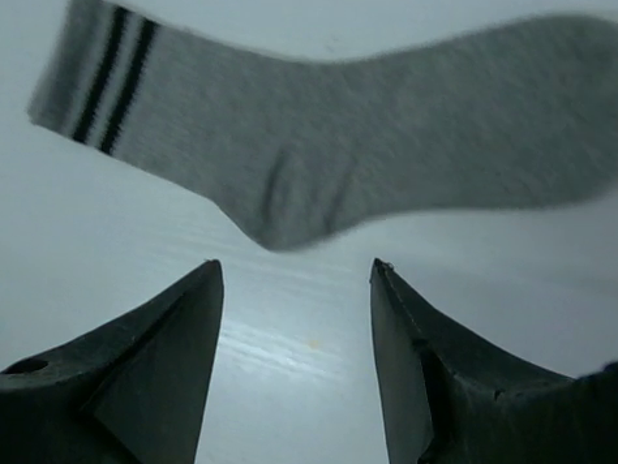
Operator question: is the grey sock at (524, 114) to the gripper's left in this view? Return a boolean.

False

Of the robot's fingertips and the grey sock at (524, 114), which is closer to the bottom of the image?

The robot's fingertips.

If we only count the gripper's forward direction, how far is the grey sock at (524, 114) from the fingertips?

98 mm.

